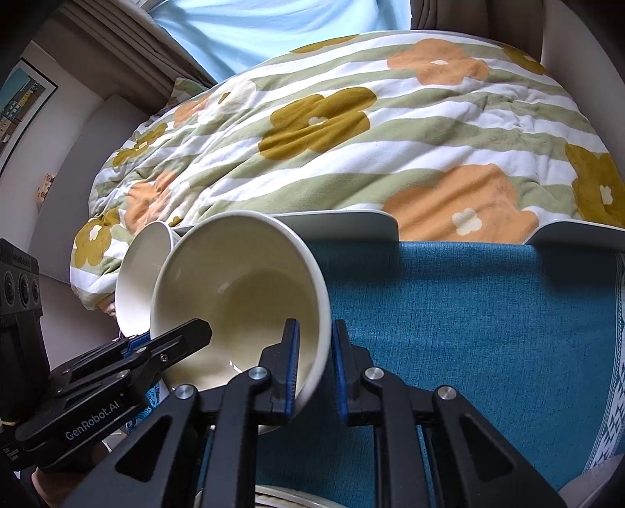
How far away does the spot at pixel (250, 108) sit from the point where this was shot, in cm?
Approximately 60 cm

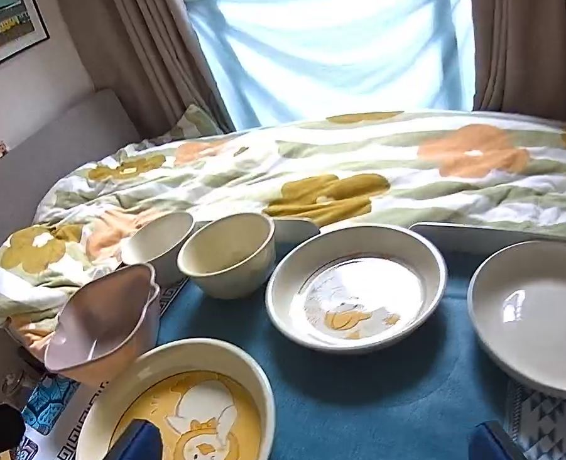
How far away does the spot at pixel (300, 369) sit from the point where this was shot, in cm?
Approximately 33 cm

